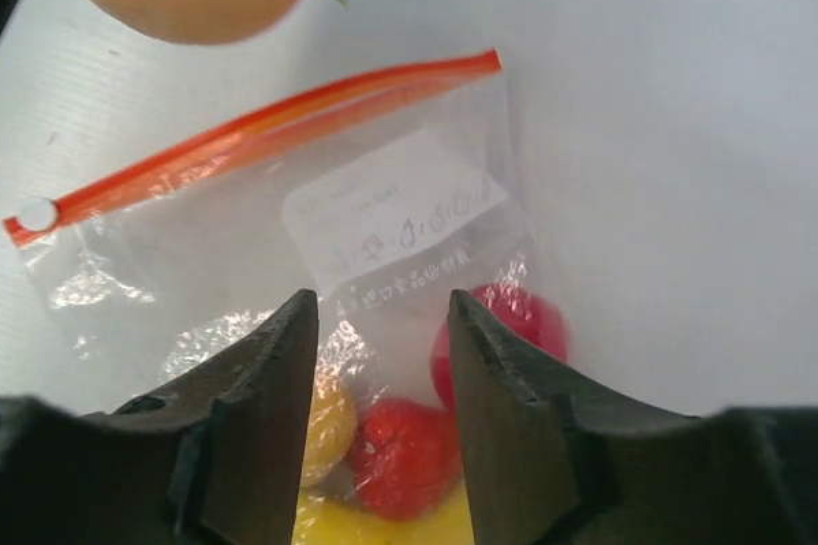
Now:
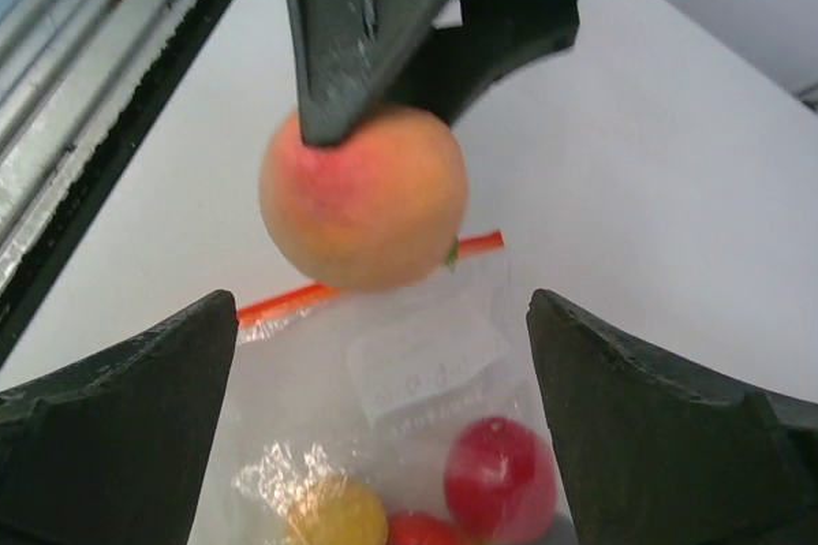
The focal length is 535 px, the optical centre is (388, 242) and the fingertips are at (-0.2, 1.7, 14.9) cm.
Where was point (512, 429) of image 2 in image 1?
[507, 297]
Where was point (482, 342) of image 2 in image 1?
[463, 189]
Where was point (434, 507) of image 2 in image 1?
[418, 393]
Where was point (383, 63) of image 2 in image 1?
out of view
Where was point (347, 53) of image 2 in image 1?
out of view
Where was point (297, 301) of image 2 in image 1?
[208, 147]
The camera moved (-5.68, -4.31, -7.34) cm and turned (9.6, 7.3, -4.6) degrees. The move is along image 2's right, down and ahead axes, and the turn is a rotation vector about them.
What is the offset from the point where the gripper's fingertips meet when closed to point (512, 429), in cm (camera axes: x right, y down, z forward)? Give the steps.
In image 1: (507, 297)
Lens distortion: small
With the camera's turn undone = (507, 297) rotated by (-9.6, -7.3, 4.6) degrees = (431, 395)
Disparity in x = 431 - 512 = -81 px
Pixels from centre = 431 - 388 = 43 px
Depth = (focal length · move right - pixels from centre · move ahead) / disparity = (535 · (-5.68) - 43 · (-7.34)) / (-81) = (-3038.8 - (-315.62)) / (-81) = -2723.18 / (-81) = 33.6 cm
Right of the camera = (x - centre x) · depth / focal length = (512 - 388) · 33.6 / 535 = 7.8 cm
Down from the camera = (y - centre y) · depth / focal length = (429 - 242) · 33.6 / 535 = 11.7 cm
Offset = (right, down, depth) - fingertips = (7.8, 11.7, 33.6) - (-0.2, 1.7, 14.9) = (8.0, 10.0, 18.7) cm
If I closed now, would that point be between the fingertips? no
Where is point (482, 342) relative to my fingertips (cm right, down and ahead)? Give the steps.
In image 1: (463, 189)
Lens distortion: small
With the camera's turn undone = (463, 189) rotated by (-9.6, -7.3, 4.6) degrees = (395, 282)
Disparity in x = 395 - 482 = -87 px
Pixels from centre = 395 - 388 = 7 px
Depth = (focal length · move right - pixels from centre · move ahead) / disparity = (535 · (-5.68) - 7 · (-7.34)) / (-87) = (-3038.8 - (-51.38)) / (-87) = -2987.42 / (-87) = 34.3 cm
Right of the camera = (x - centre x) · depth / focal length = (482 - 388) · 34.3 / 535 = 6.0 cm
Down from the camera = (y - centre y) · depth / focal length = (342 - 242) · 34.3 / 535 = 6.4 cm
Offset = (right, down, depth) - fingertips = (6.0, 6.4, 34.3) - (-0.2, 1.7, 14.9) = (6.2, 4.7, 19.4) cm
If I closed now, would that point be between the fingertips? no
